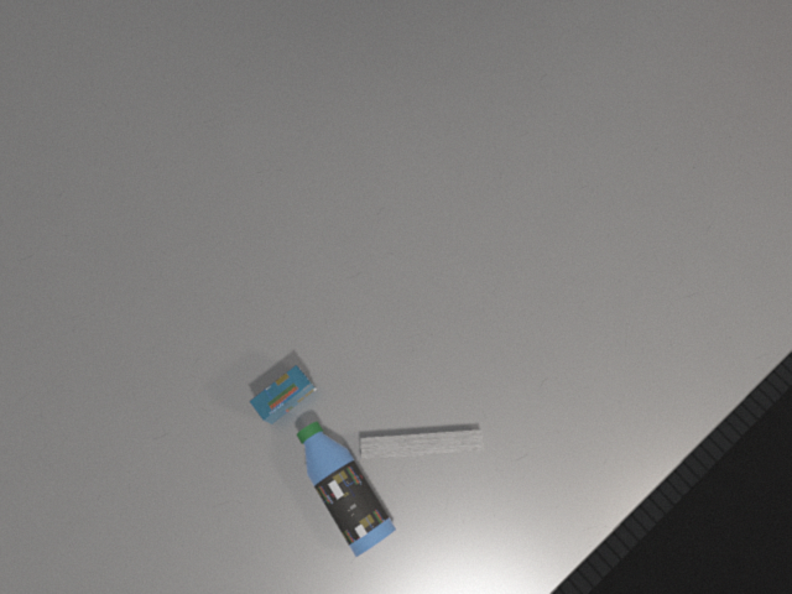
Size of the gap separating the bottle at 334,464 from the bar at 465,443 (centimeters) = 0.8 cm
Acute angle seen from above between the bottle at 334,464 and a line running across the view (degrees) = 57 deg
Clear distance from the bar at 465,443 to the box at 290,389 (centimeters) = 8.4 cm
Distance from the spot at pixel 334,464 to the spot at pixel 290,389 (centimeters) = 10.2 cm
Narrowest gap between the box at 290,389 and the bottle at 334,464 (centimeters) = 3.3 cm
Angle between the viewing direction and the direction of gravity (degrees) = 16 deg
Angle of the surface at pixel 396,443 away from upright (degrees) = 90 deg
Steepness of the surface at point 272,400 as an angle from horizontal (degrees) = 0 deg
